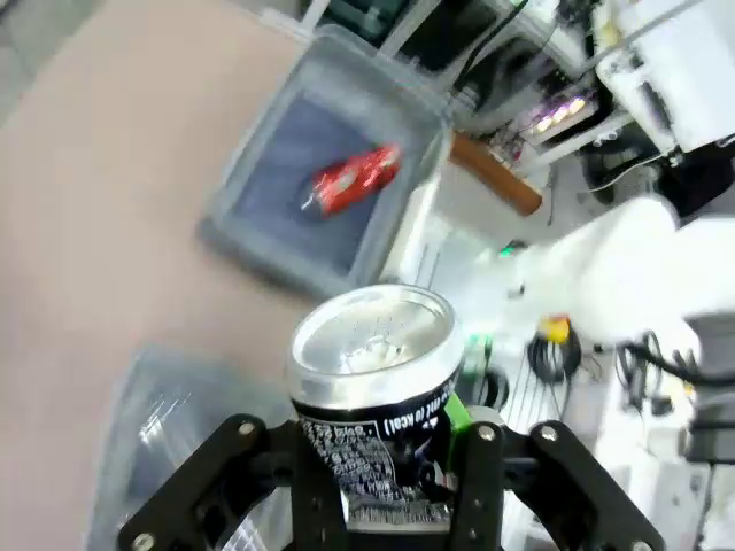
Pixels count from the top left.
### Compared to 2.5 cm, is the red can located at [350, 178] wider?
yes

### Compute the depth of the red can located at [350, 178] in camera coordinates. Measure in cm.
about 54.0 cm

